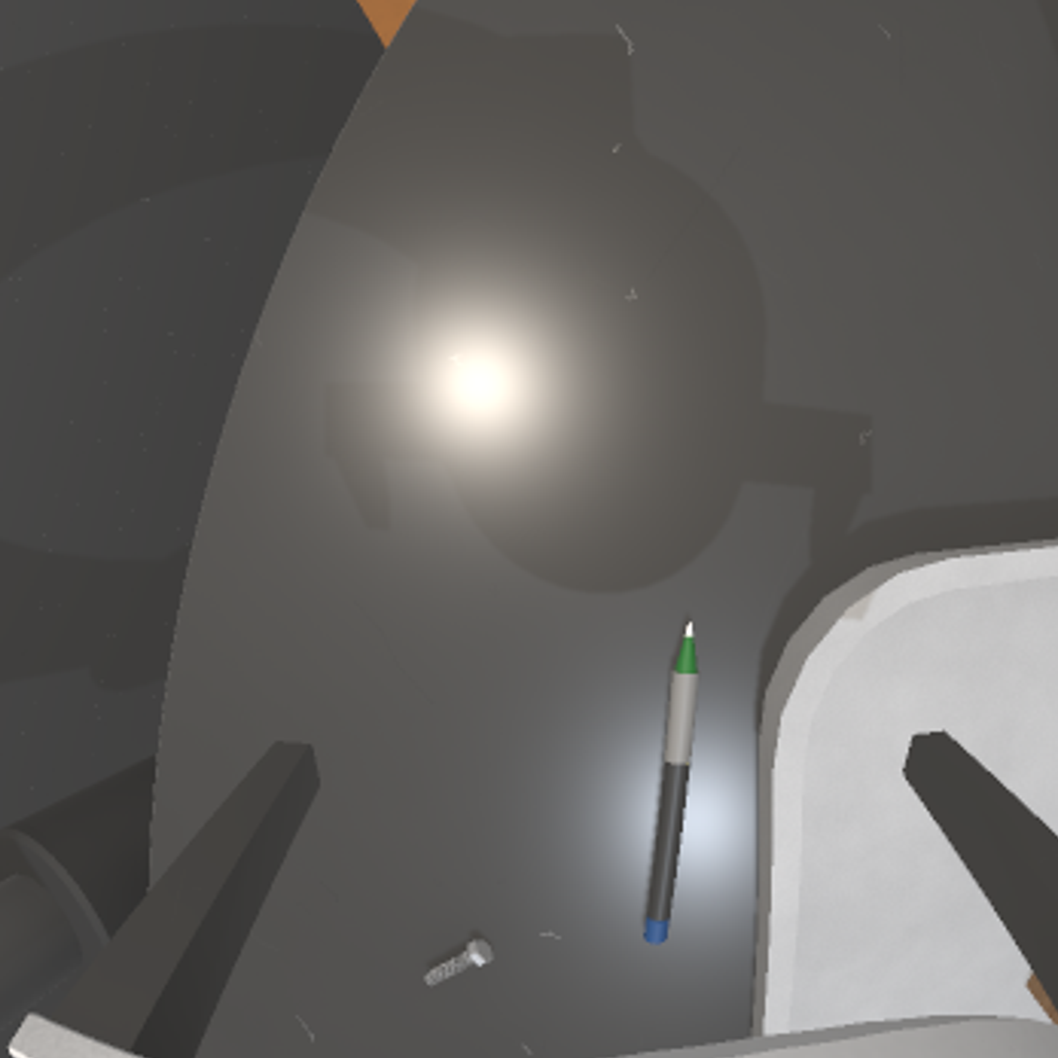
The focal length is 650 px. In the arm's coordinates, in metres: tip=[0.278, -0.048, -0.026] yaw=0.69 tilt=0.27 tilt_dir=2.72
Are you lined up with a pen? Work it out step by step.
Pen: pixel (672, 791)
Where the gripper would land: (630, 674)
Gap right in the image ~ 0.011 m
Gap up in the image ~ -0.030 m
Image right, in the arm's axes = (cos(yaw), sin(yaw)) = (cos(0.69), sin(0.69)) = (0.771, 0.637)
Image up, in the arm's axes = (-sin(yaw), cos(yaw)) = (-0.637, 0.771)
Move = gap right * image right + gap up * image up = 0.011 * (0.771, 0.637) + (-0.030) * (-0.637, 0.771) = (0.028, -0.016) m
Goal = tip + move = (0.278, -0.048) + (0.028, -0.016) = (0.306, -0.064) m
Distance to move = sqrt(0.028**2 + (-0.016)**2) = 0.032 m
Lined up (within 0.02 m)? 0.032 >= 0.02, so no
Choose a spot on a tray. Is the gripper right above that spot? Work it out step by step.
Tray: pixel (1056, 733)
Where the gripper would land: (630, 674)
Gap right in the image ~ 0.131 m
Gap up in the image ~ -0.022 m
Image right, in the arm's axes = (cos(yaw), sin(yaw)) = (cos(0.69), sin(0.69)) = (0.771, 0.637)
Image up, in the arm's axes = (-sin(yaw), cos(yaw)) = (-0.637, 0.771)
Move = gap right * image right + gap up * image up = 0.131 * (0.771, 0.637) + (-0.022) * (-0.637, 0.771) = (0.115, 0.066) m
Goal = tip + move = (0.278, -0.048) + (0.115, 0.066) = (0.393, 0.018) m
Distance to move = sqrt(0.115**2 + 0.066**2) = 0.133 m
Lined up (within 0.02 m)? 0.133 >= 0.02, so no
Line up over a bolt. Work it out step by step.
Bolt: pixel (461, 961)
Where the gripper would land: (630, 674)
Gap right in the image ~ -0.049 m
Gap up in the image ~ -0.096 m
Image right, in the arm's axes = (cos(yaw), sin(yaw)) = (cos(0.69), sin(0.69)) = (0.771, 0.637)
Image up, in the arm's axes = (-sin(yaw), cos(yaw)) = (-0.637, 0.771)
Move = gap right * image right + gap up * image up = -0.049 * (0.771, 0.637) + (-0.096) * (-0.637, 0.771) = (0.023, -0.105) m
Goal = tip + move = (0.278, -0.048) + (0.023, -0.105) = (0.301, -0.153) m
Distance to move = sqrt(0.023**2 + (-0.105)**2) = 0.107 m
Already lined up (within 0.02 m)? 0.107 >= 0.02, so no
